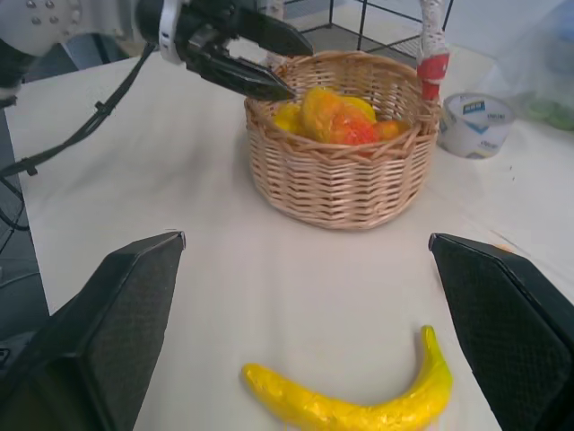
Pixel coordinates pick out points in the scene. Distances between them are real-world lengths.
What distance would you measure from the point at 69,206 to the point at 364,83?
37.8 centimetres

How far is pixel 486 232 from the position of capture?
367 mm

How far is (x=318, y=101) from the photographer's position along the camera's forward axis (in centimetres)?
35.1

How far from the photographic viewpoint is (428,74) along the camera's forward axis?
0.947 ft

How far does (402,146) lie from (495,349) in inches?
10.14

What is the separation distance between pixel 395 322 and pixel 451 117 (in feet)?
0.966

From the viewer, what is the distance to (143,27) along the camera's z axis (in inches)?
10.23

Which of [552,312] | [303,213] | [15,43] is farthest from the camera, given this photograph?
[303,213]

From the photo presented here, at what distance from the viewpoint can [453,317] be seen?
0.090 metres

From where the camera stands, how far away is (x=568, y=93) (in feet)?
1.602

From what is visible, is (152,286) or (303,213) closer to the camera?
(152,286)

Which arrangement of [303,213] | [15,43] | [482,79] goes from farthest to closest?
[482,79]
[303,213]
[15,43]

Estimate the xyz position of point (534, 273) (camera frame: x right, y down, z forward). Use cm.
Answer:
(5.0, 1.2, 6.9)

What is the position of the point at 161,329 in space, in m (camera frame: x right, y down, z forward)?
(-0.028, 0.027, 0.084)

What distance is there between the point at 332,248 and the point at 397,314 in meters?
0.087

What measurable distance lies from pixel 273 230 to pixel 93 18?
231mm

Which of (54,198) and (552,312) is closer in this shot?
(552,312)

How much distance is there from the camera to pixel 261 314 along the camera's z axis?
301 millimetres

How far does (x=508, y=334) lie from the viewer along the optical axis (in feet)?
0.221

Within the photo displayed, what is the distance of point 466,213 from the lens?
15.25 inches

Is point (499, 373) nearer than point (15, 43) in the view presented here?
Yes

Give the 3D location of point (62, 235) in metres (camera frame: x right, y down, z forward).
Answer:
(-0.230, 0.022, 0.369)

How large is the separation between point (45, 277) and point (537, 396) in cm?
38.0
